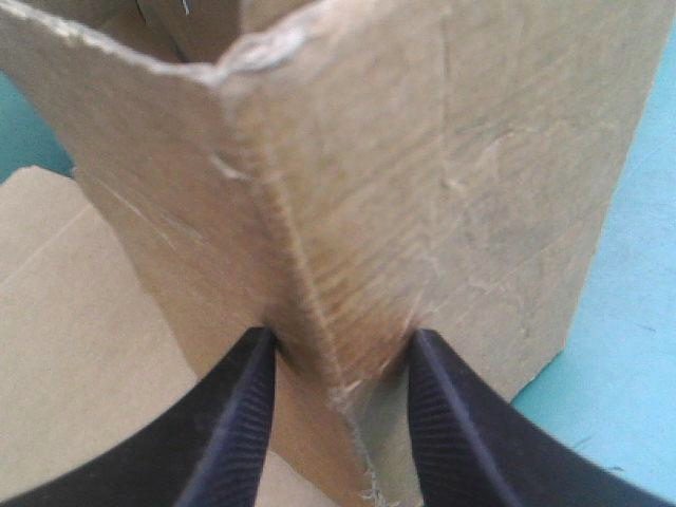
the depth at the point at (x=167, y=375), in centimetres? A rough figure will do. Somewhere near 28 centimetres.
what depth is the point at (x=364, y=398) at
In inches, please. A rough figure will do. Looks like 5 inches.
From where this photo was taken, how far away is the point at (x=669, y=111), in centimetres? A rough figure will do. That's 25 centimetres.
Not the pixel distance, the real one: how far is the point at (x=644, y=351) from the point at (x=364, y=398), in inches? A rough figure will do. I'd say 6 inches.
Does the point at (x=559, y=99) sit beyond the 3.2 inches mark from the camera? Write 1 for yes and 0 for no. 1
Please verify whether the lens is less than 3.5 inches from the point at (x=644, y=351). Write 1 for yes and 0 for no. 0
